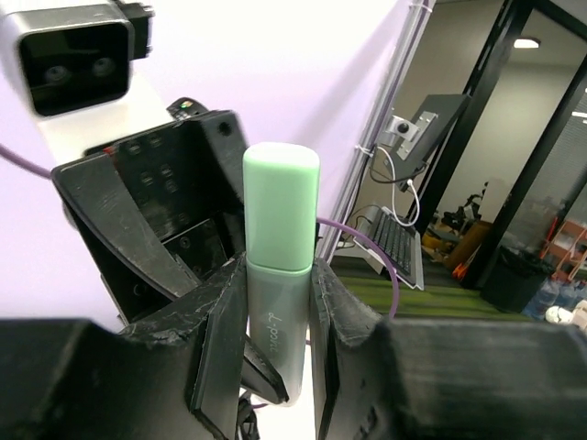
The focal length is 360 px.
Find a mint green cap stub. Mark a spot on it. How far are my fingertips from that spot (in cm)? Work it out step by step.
Where the fingertips would meet: pixel (278, 263), depth ≈ 14.9 cm
Mint green cap stub: pixel (280, 171), depth ≈ 11.2 cm
Forward = object depth − fingertip depth = 11.2 − 14.9 = -3.7 cm
Right of the fingertips ≈ 0.2 cm
Down from the fingertips ≈ -3.3 cm
Total distance = √(forward² + right² + down²) = √((-3.7)² + 0.2² + (-3.3)²) = 5.0 cm
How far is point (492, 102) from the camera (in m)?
3.367
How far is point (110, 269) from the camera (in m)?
0.152
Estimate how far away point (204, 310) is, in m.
0.087
